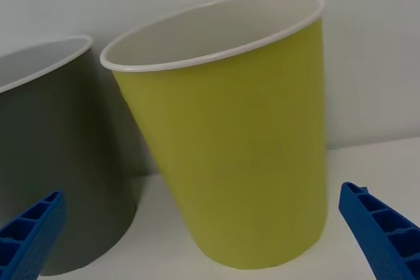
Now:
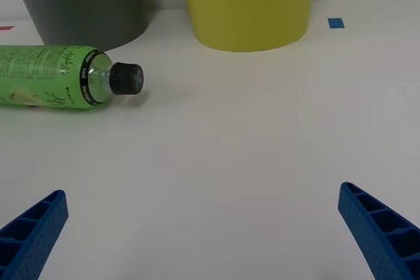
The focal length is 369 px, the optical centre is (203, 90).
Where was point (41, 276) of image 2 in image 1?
out of view
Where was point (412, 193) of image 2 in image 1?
out of view
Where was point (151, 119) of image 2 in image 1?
out of view
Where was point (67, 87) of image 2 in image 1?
out of view
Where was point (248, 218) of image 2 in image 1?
out of view
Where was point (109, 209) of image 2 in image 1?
out of view
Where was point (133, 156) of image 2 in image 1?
out of view
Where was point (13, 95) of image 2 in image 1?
out of view
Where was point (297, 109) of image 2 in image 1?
out of view
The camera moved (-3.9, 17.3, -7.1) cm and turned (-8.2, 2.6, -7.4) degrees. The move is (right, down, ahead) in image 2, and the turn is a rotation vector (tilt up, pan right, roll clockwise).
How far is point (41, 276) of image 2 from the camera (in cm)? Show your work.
Same point in image 1: out of view, so can't triangulate
Depth by eye ≈ 22.2 cm
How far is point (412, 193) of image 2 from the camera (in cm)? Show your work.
Same point in image 1: out of view, so can't triangulate
Depth by eye ≈ 24.4 cm
